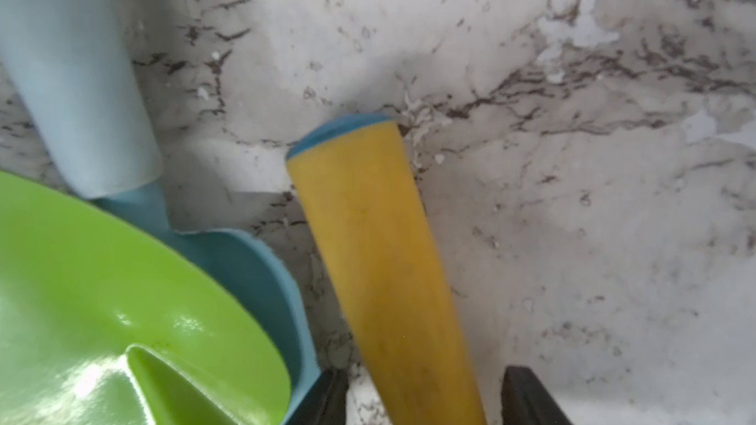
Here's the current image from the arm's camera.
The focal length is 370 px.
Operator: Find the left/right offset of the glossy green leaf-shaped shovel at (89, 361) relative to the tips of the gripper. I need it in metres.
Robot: 0.082 left
